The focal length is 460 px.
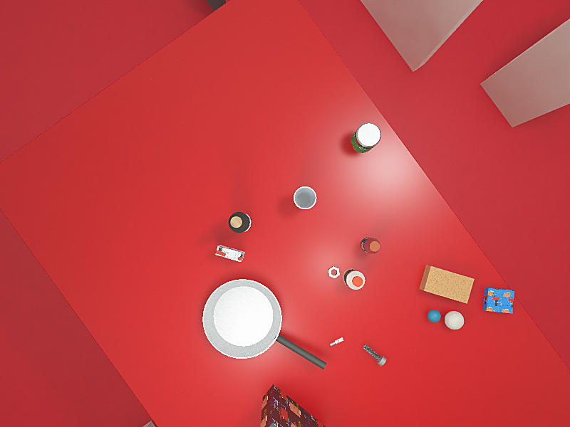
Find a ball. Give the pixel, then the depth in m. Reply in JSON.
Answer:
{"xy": [434, 316], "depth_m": 1.422}

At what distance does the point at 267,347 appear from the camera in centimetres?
140.5

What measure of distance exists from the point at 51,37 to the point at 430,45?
1843mm

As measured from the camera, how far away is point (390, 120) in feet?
7.700

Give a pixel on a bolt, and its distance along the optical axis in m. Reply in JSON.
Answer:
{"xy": [379, 359], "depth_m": 1.433}

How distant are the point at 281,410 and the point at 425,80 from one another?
178.1 centimetres

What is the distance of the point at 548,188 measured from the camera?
235.3 cm

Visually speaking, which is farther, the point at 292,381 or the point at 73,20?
the point at 73,20

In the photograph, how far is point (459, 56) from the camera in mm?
2362

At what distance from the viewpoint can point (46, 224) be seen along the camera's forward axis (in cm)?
144.5

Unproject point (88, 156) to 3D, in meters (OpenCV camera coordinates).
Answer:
(-0.616, -0.180, 1.453)

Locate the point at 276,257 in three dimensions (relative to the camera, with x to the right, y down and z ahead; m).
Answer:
(-0.026, 0.138, 1.456)

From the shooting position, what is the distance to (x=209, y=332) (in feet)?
4.639

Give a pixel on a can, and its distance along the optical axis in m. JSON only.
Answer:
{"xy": [365, 137], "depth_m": 1.360}

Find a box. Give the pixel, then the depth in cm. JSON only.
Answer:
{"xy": [498, 299], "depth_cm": 144.0}

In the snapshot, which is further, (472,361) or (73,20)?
(73,20)

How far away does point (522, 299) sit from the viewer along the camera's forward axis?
91.97 inches

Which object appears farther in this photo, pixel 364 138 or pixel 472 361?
pixel 472 361

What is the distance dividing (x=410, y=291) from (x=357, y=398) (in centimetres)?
37.5

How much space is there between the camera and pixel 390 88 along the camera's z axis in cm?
235.1

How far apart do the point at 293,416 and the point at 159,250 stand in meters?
0.637
